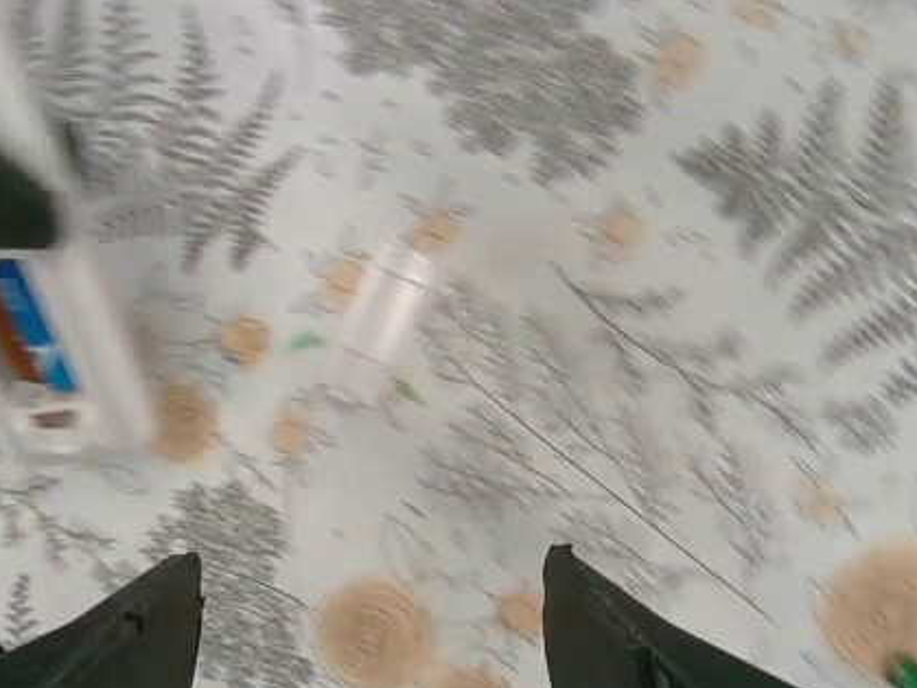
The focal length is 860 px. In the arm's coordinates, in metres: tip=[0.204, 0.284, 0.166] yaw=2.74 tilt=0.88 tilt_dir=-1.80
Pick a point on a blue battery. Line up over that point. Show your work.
Blue battery: pixel (7, 272)
Spot straight below the gripper: (466, 515)
Gap right in the image ≈ -0.100 m
Gap up in the image ≈ 0.064 m
Image right, in the arm's axes = (cos(yaw), sin(yaw)) = (cos(2.74), sin(2.74)) = (-0.920, 0.391)
Image up, in the arm's axes = (-sin(yaw), cos(yaw)) = (-0.391, -0.920)
Move = gap right * image right + gap up * image up = -0.100 * (-0.920, 0.391) + 0.064 * (-0.391, -0.920) = (0.067, -0.098) m
New position = tip + move = (0.204, 0.284) + (0.067, -0.098) = (0.271, 0.186) m
Distance to move = sqrt(0.067^2 + (-0.098)^2) = 0.119 m
Lined up to begin with (within 0.02 m)? 0.119 >= 0.02, so no
